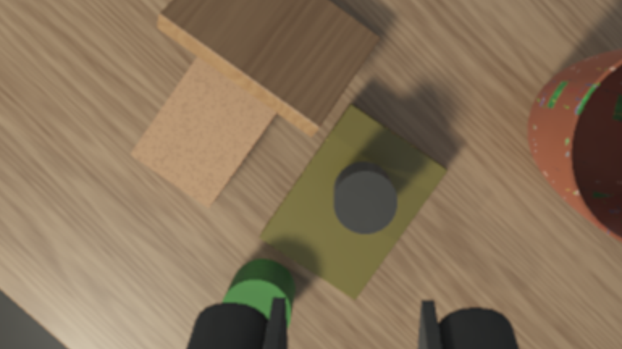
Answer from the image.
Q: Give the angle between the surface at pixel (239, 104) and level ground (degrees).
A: 0
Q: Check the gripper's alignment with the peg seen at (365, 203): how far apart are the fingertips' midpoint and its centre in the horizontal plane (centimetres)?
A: 4
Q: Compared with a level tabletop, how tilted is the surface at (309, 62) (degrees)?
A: 31
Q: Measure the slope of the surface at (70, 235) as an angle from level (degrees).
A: 0
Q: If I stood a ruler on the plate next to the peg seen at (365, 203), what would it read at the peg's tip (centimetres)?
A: 3
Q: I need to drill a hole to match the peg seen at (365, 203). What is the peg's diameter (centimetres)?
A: 4
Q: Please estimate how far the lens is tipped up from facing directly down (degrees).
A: 11
